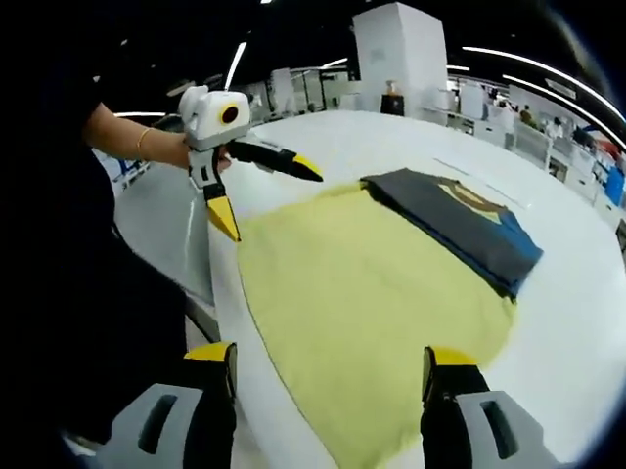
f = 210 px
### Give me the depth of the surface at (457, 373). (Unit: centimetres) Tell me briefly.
About 6.8 cm from the camera.

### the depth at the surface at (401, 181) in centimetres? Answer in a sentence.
I'd estimate 34.4 cm.

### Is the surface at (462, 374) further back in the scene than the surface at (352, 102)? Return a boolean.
False

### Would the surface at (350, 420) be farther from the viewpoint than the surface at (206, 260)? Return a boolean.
False

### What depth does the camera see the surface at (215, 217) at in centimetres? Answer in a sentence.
The depth is 18.9 cm.

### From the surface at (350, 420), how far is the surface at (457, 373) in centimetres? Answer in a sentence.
It's about 10.3 cm.

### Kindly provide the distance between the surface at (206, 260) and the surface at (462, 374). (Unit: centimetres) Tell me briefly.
Approximately 34.5 cm.

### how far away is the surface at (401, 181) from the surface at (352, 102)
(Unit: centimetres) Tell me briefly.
About 209.8 cm apart.

